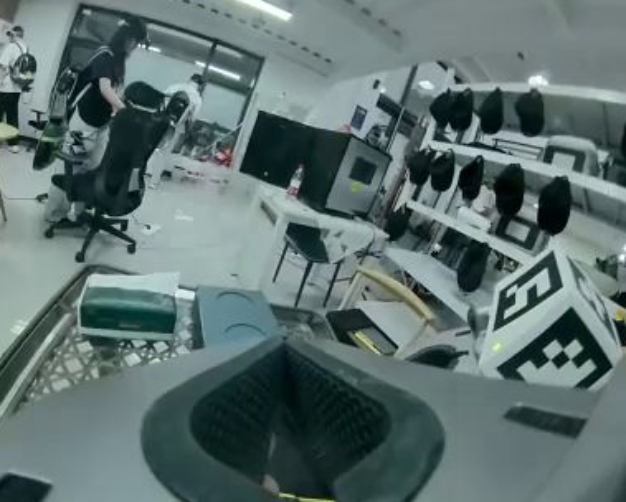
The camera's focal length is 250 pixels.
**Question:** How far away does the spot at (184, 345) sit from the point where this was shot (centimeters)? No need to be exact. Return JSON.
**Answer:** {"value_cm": 41}

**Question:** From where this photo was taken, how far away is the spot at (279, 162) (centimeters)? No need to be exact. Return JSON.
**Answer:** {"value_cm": 153}

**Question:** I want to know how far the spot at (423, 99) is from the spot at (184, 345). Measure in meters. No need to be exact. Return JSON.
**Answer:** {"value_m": 6.55}

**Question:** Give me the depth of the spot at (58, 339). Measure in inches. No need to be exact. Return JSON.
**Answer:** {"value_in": 11}

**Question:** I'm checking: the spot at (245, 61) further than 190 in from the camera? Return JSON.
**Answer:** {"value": false}

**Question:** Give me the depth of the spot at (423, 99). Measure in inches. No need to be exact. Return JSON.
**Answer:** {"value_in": 198}

